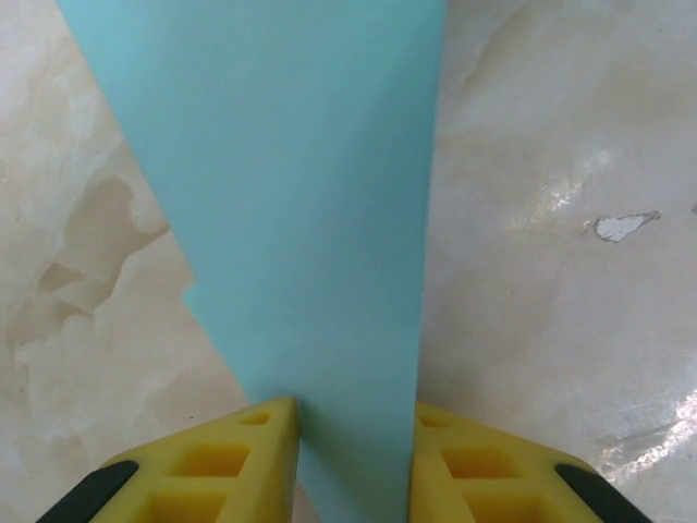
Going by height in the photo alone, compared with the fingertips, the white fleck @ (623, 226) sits higher.
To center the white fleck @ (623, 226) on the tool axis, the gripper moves 5.8 cm to the right and 4.1 cm up.
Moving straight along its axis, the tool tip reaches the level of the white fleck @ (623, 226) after 1.4 cm.
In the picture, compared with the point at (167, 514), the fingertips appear higher.
